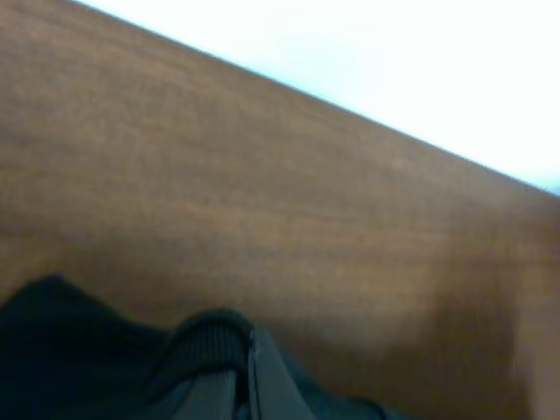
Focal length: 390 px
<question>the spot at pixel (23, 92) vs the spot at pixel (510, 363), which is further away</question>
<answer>The spot at pixel (510, 363)</answer>
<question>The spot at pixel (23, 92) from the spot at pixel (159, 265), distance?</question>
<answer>3.7 in</answer>
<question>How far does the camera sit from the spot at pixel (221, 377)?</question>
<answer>2.7 in</answer>
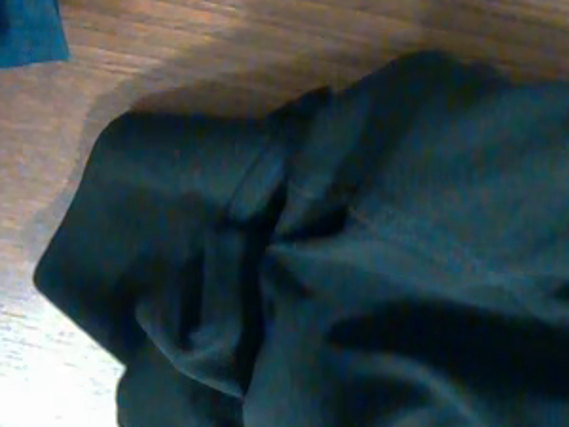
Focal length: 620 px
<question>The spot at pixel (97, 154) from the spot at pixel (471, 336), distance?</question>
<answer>5.8 in</answer>
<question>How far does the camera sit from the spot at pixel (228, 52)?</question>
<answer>8.8 in</answer>
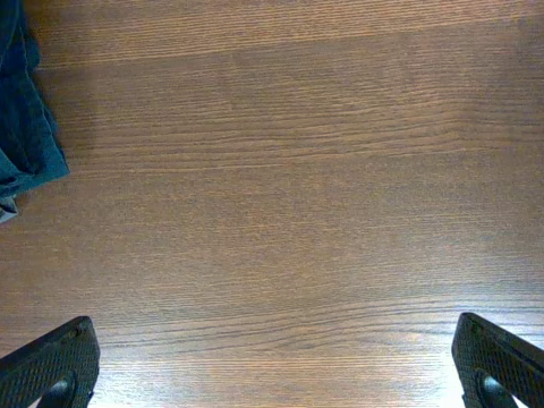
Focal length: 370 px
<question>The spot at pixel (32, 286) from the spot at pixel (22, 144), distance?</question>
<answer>5.5 in</answer>
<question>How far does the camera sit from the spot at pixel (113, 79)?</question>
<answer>13.3 in</answer>
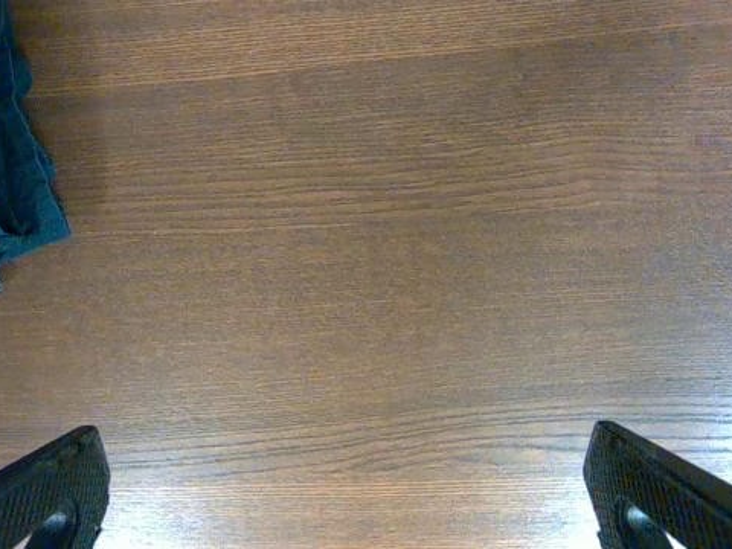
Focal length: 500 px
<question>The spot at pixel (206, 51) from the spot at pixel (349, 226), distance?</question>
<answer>6.0 in</answer>
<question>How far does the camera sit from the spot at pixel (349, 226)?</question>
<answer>13.1 in</answer>
